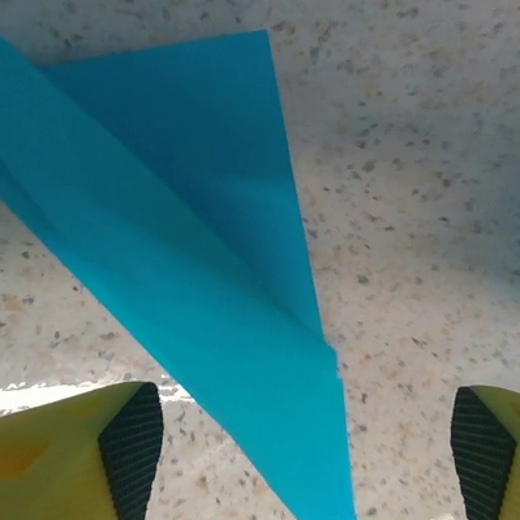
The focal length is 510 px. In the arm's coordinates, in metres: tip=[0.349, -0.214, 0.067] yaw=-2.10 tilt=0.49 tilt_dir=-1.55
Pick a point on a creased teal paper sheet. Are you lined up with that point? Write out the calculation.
Creased teal paper sheet: at (141, 162)
Going straight down, the gripper lands at: (227, 304)
Gap right in the image ≈ -0.020 m
Gap up in the image ≈ 0.040 m
Image right, in the arm's axes = (cos(yaw), sin(yaw)) = (cos(-2.10), sin(-2.10)) = (-0.505, -0.863)
Image up, in the arm's axes = (-sin(yaw), cos(yaw)) = (0.863, -0.505)
Move = gap right × image right + gap up × image up = -0.020 × (-0.505, -0.863) + 0.040 × (0.863, -0.505) = (0.045, -0.003) m
Target = tip + move = (0.349, -0.214) + (0.045, -0.003) = (0.394, -0.217) m
Distance to move = √(0.045² + (-0.003)²) = 0.045 m
Lined up (within 0.02 m)? 0.045 ≥ 0.02, so no
